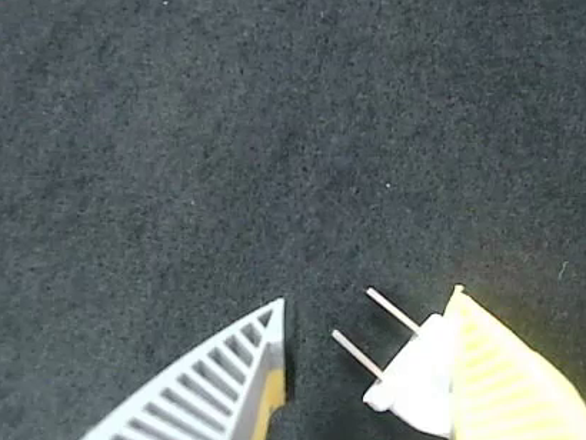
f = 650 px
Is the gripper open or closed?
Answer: The gripper is open.
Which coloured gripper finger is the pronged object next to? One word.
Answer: Yellow
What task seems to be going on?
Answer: The gripper seems to be picking up or placing a white plug.
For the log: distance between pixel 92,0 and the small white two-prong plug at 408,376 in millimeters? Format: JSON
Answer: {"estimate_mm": 122}
